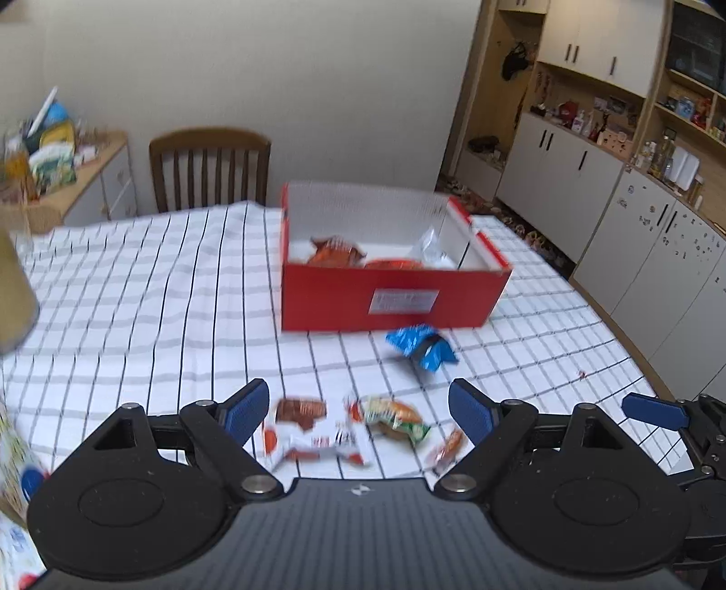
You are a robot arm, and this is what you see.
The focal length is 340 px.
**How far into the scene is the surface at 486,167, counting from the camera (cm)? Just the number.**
258.9

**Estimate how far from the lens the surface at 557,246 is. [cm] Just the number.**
204.6

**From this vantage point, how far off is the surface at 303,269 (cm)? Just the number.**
32.7

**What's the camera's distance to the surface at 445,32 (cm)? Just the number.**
95.0

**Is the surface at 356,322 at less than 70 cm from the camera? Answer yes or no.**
Yes.

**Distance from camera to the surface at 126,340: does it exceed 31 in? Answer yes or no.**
No.

